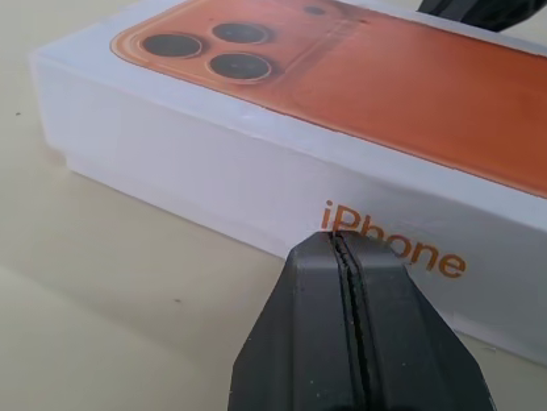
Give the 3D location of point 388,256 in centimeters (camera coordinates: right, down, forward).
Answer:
(1.9, 0.8, 8.4)

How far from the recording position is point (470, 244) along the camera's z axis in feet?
0.302

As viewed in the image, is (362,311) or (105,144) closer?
(362,311)

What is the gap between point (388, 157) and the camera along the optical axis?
0.316 feet

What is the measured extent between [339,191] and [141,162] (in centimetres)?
4.8

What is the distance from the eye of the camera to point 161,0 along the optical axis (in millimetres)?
148

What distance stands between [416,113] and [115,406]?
0.267 feet

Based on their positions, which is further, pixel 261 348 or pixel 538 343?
pixel 538 343

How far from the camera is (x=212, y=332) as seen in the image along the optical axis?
104 mm

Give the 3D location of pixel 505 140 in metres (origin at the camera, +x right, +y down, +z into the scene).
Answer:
(0.047, -0.013, 0.104)

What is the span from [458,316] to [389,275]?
0.123 ft

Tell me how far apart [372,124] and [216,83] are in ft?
0.114

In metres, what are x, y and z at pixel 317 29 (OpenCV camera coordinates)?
(0.012, -0.049, 0.144)

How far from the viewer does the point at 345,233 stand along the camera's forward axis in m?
0.098

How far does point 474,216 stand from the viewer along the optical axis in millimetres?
88

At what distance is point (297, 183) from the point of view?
0.101 m

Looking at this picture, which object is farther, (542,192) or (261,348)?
(542,192)

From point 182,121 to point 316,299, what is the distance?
52 mm

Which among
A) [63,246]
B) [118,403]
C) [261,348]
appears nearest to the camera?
[261,348]

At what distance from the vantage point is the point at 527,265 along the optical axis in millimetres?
89

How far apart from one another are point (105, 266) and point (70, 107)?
3.7 centimetres

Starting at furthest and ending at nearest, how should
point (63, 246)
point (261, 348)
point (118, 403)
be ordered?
point (63, 246)
point (118, 403)
point (261, 348)

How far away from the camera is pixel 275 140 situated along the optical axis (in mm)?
98
